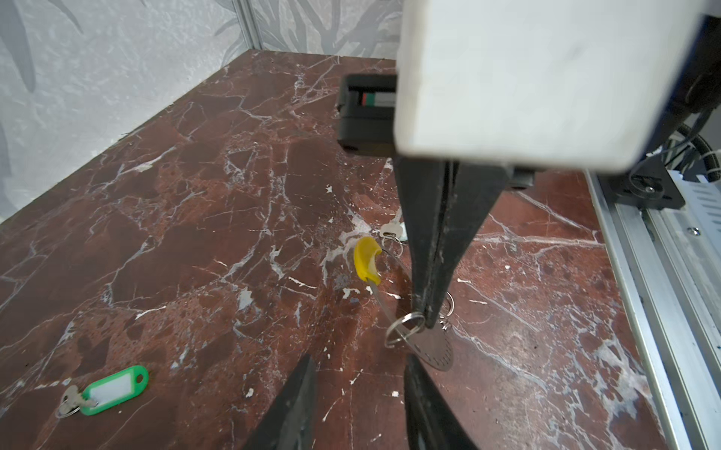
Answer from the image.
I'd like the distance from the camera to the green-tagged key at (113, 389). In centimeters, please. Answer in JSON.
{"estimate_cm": 20.1}
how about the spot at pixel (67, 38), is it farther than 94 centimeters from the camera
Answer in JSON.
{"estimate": false}
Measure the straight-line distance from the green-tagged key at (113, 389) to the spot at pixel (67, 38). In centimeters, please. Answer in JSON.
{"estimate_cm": 49.4}
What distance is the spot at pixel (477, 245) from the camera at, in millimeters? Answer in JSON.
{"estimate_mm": 269}
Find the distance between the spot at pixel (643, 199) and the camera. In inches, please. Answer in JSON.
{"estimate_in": 11.1}
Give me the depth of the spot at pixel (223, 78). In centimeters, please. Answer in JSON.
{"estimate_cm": 56.0}
